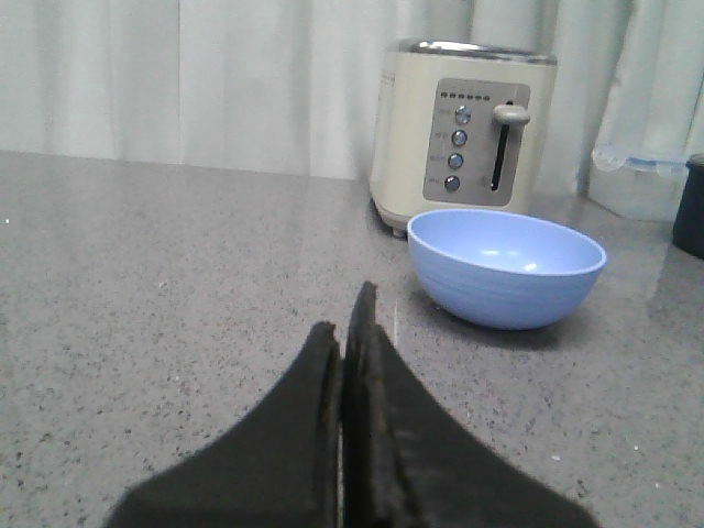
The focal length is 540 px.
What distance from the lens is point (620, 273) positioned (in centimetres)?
49.8

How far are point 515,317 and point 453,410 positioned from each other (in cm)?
8.5

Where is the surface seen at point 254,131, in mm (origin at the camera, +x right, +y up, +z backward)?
(-136, 150, -750)

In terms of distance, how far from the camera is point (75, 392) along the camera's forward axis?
0.267 m

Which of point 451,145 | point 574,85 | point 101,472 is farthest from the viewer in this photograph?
point 574,85

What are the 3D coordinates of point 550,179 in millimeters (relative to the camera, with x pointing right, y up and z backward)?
(285, 86, -781)

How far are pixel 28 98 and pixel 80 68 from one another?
8.6cm

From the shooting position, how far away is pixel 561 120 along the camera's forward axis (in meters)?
0.748

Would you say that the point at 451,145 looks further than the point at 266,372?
Yes

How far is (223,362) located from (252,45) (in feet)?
1.719

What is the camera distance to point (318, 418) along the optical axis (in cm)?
8.0

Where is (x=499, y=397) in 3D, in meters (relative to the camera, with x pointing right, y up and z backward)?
(0.079, -0.085, -0.292)

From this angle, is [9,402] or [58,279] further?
[58,279]

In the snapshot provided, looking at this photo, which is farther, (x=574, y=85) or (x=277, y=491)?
(x=574, y=85)

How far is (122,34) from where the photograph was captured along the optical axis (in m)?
0.701

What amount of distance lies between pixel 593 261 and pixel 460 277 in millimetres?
102

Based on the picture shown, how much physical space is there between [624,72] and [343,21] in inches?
15.02

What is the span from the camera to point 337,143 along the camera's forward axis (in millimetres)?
761

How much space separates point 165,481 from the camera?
0.060 m

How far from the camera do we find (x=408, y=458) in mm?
69

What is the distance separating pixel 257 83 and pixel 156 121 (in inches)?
5.88

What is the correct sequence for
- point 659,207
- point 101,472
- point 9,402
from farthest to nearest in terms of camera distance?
1. point 659,207
2. point 9,402
3. point 101,472

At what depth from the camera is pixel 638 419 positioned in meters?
0.284
